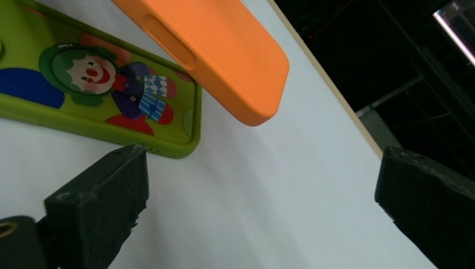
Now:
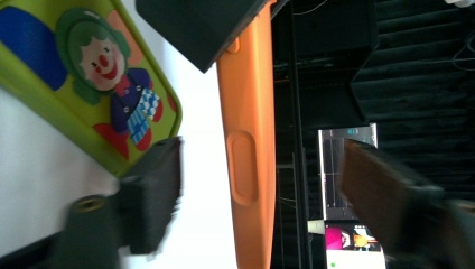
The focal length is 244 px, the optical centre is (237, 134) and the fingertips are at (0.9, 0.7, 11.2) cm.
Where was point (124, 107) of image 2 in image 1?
[130, 97]
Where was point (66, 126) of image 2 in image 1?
[82, 129]
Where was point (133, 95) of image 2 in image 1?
[135, 85]
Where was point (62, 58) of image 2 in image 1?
[54, 85]
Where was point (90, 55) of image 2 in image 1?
[77, 73]
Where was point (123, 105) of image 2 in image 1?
[129, 96]
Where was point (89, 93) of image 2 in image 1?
[89, 99]
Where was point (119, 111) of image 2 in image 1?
[126, 102]
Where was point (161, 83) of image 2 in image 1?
[162, 65]
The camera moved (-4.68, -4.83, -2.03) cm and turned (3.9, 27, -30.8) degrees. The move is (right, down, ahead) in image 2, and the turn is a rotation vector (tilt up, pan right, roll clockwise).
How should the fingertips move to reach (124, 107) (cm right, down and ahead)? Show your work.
In image 1: (130, 97)
Lens distortion: small
With the camera's turn undone = (130, 97) rotated by (-3.9, -27, 30.8) degrees = (3, -2)
Shift in x = 3 - 124 = -121 px
Pixels from centre = 3 - 237 = -234 px
Depth = (focal length * move right - pixels from centre * move ahead) / shift = (244 * (-4.68) - (-234) * (-2.03)) / (-121) = (-1141.92 - 475.02) / (-121) = -1616.94 / (-121) = 13.4 cm
Right of the camera = (x - centre x) * depth / focal length = (124 - 237) * 13.4 / 244 = -6.2 cm
Down from the camera = (y - centre y) * depth / focal length = (107 - 134) * 13.4 / 244 = -1.5 cm
From the fingertips = (right, down, depth) - fingertips = (-6.2, -1.5, 13.4) - (0.9, 0.7, 11.2) = (-7.1, -2.2, 2.2) cm
Between the fingers? no
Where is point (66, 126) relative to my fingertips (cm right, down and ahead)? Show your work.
In image 1: (82, 129)
Lens distortion: small
With the camera's turn undone = (82, 129) rotated by (-3.9, -27, 30.8) degrees = (-118, -20)
Shift in x = -118 - 66 = -184 px
Pixels from centre = -118 - 237 = -355 px
Depth = (focal length * move right - pixels from centre * move ahead) / shift = (244 * (-4.68) - (-355) * (-2.03)) / (-184) = (-1141.92 - 720.65) / (-184) = -1862.57 / (-184) = 10.1 cm
Right of the camera = (x - centre x) * depth / focal length = (66 - 237) * 10.1 / 244 = -7.1 cm
Down from the camera = (y - centre y) * depth / focal length = (126 - 134) * 10.1 / 244 = -0.3 cm
From the fingertips = (right, down, depth) - fingertips = (-7.1, -0.3, 10.1) - (0.9, 0.7, 11.2) = (-8.0, -1.0, -1.1) cm
Between the fingers? no
